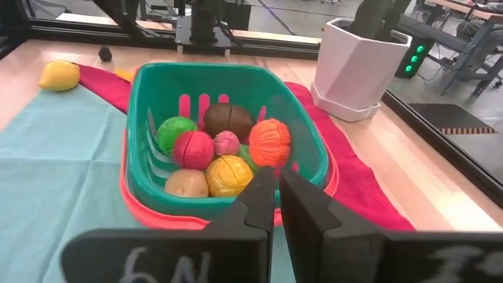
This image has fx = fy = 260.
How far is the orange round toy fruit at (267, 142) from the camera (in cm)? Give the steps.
Physical size ≈ 4.3 cm
Edge pixels: (249, 142), (290, 142)
Apparent size = 290 − 249 = 41 px
Distance from the camera = focal length × physical size / apparent size = 260 × 4.3 / 41 = 27.3 cm
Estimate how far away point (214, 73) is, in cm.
33.9
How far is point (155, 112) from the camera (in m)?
0.313
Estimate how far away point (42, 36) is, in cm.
51.8
